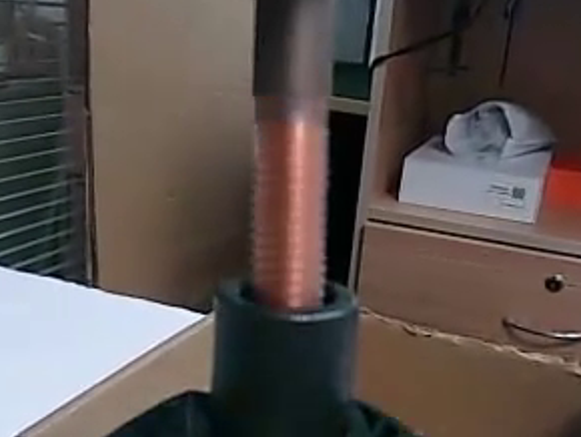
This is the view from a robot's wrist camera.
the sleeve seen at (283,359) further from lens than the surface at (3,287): nope
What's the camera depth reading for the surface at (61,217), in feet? 4
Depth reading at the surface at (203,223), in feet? 5
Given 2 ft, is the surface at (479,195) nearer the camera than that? nope
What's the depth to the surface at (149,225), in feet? 4
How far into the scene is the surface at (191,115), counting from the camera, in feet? 4
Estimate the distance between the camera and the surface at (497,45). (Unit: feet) 4
